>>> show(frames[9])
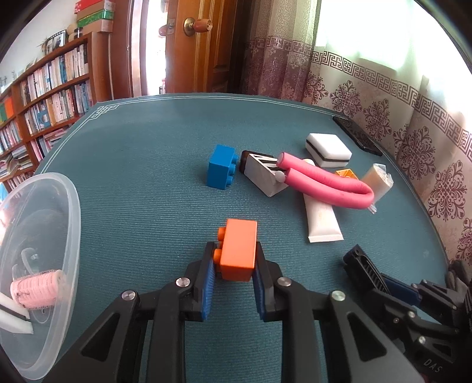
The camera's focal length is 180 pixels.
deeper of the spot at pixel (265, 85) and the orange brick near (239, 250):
the spot at pixel (265, 85)
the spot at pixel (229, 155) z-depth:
17.0 centimeters
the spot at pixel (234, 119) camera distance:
30.0 centimeters
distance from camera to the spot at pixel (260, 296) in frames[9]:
7.1 centimeters
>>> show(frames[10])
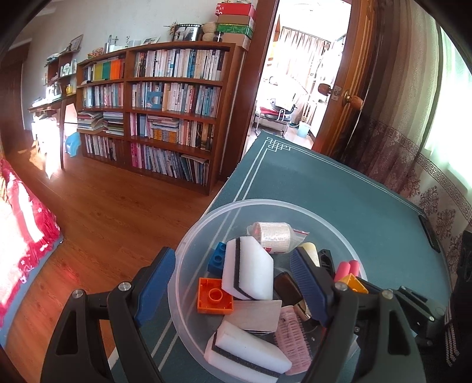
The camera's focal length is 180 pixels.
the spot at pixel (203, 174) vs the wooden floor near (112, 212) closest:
the wooden floor near (112, 212)
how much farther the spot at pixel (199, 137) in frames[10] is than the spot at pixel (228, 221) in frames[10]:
97.6 centimeters
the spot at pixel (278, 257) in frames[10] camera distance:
21.1 centimeters
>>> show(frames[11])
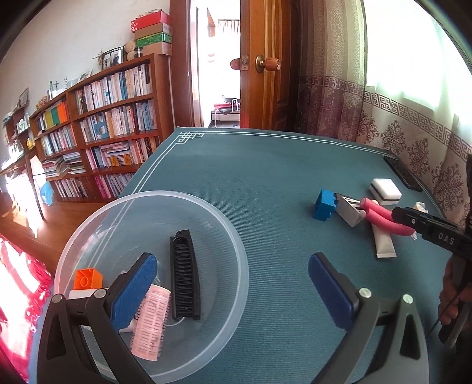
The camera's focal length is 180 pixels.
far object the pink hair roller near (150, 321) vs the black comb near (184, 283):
the black comb
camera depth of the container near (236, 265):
15.0 centimeters
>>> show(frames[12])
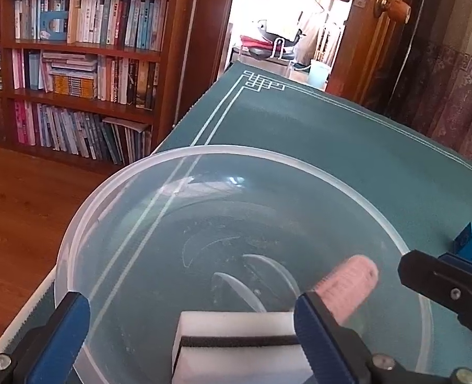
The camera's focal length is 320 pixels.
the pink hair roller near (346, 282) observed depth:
16.8 centimeters
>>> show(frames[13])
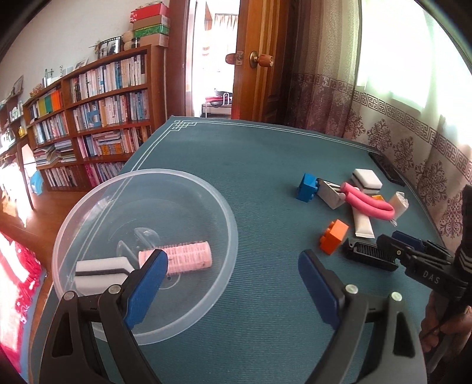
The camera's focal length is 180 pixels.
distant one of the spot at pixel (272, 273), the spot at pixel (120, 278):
the spot at pixel (272, 273)
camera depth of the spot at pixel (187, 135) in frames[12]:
32.3 centimeters
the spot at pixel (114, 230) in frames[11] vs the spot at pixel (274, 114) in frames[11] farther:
the spot at pixel (274, 114) in frames[11]
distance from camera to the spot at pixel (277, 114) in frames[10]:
255.9 centimeters
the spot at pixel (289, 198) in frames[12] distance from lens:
25.2 centimeters
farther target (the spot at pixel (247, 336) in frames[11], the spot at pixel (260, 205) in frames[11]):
the spot at pixel (260, 205) in frames[11]
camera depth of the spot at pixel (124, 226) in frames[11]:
21.7 centimeters
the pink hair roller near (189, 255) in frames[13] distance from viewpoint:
16.0 centimeters
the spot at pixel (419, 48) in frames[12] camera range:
85.5 centimeters
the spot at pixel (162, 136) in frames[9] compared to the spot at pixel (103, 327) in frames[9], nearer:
the spot at pixel (103, 327) in frames[9]
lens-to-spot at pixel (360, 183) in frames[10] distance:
42.7 centimeters
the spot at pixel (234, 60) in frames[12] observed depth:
305.9 centimeters
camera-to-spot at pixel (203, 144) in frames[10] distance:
121.6 centimeters
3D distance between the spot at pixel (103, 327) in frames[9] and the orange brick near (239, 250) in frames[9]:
7.9 centimeters
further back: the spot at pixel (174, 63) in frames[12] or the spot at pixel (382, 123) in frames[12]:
the spot at pixel (174, 63) in frames[12]
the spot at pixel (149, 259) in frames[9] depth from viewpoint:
12.6 centimeters
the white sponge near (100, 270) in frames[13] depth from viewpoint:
11.6 centimeters
